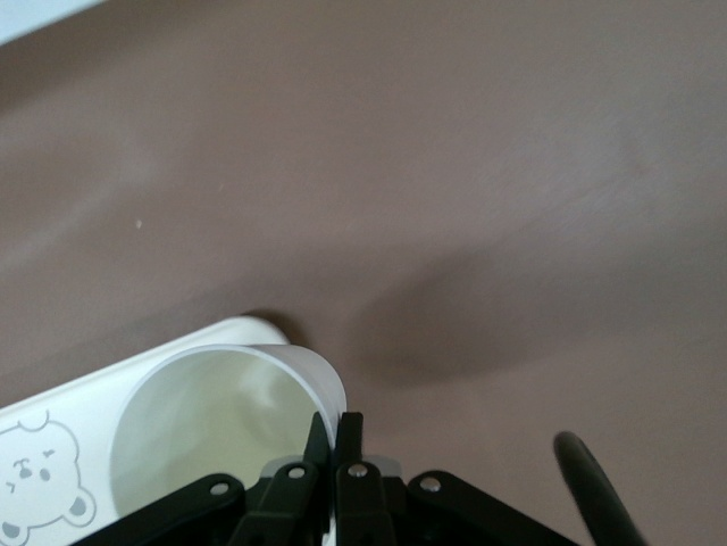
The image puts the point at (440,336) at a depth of 27.0 cm.
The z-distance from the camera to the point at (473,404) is 27.0 cm.
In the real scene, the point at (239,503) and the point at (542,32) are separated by 27.2 cm, point to point.
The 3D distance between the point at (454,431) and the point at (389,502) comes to 17.8 cm.
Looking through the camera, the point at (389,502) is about 10.8 cm away.
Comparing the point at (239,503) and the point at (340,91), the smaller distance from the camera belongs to the point at (239,503).
